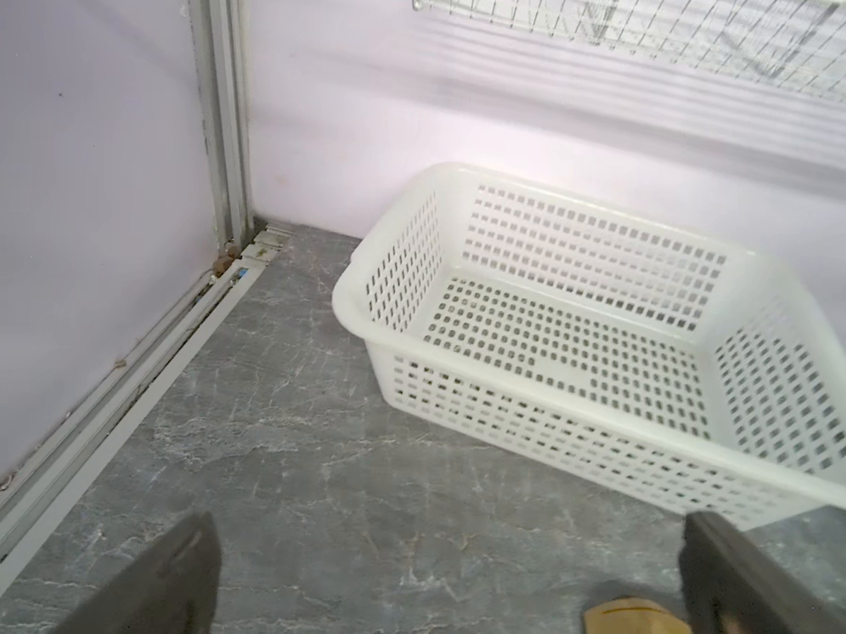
[request] Looking at the gripper, is the white basket at <590, 336> off to its left or its right?
[reply] right
[request] How far ahead of the fingertips, along the gripper's axis, is the white basket at <590, 336>?
[reply] 34.5 centimeters
